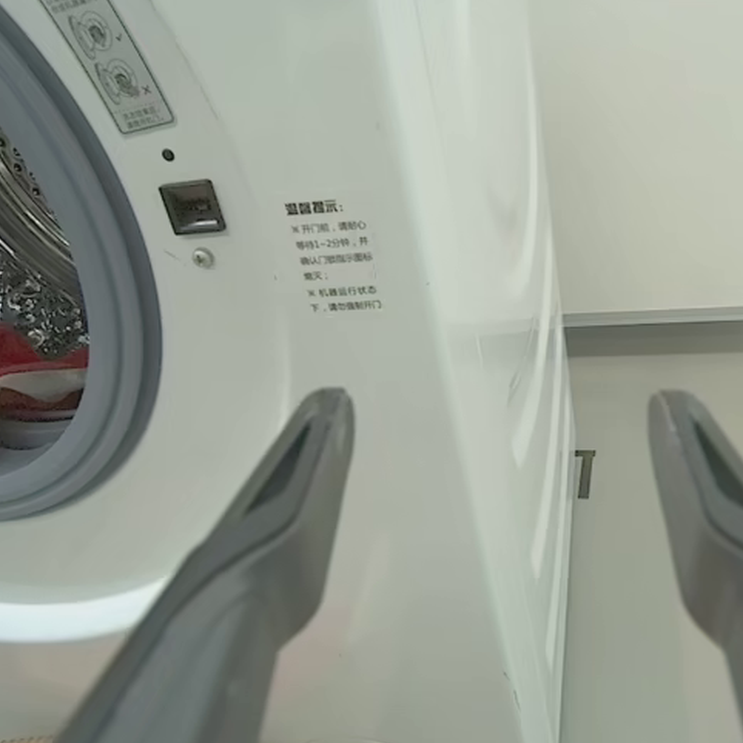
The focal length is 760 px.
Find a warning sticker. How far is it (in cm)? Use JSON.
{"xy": [330, 238], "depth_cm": 25.2}
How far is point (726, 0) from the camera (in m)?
0.701
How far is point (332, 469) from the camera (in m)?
0.089
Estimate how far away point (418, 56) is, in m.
0.250
